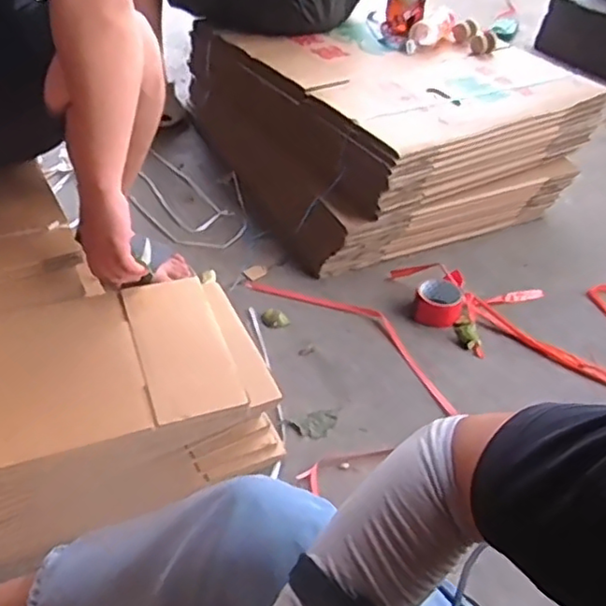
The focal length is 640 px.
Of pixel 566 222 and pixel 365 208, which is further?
pixel 566 222

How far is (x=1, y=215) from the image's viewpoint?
102.6cm

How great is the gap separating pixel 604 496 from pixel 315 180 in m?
0.984

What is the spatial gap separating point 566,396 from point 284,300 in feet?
1.676

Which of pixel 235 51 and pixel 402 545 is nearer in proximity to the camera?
pixel 402 545

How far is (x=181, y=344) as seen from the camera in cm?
87.4

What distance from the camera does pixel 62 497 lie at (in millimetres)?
800

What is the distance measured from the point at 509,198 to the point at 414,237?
0.756 ft

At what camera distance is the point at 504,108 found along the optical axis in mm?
1225

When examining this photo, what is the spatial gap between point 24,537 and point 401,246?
816 mm

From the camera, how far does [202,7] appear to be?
4.736ft

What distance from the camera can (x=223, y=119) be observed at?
141.5 cm

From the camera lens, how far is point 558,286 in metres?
1.279

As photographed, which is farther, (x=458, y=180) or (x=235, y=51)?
(x=235, y=51)

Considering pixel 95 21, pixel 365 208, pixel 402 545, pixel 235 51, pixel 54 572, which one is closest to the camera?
pixel 402 545

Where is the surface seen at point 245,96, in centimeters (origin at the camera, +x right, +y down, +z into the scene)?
(-12.1, -43.3, 135.2)

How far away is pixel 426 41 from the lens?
1420mm

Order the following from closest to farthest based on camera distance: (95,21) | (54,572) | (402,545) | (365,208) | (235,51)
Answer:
(402,545) → (54,572) → (95,21) → (365,208) → (235,51)

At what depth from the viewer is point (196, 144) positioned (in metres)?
1.562

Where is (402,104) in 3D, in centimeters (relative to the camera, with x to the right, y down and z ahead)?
(18.9, -37.6, 121.8)

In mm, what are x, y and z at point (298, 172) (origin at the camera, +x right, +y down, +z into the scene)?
(-8, -252, 1240)

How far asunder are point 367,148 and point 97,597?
830 mm

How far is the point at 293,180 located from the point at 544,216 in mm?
590
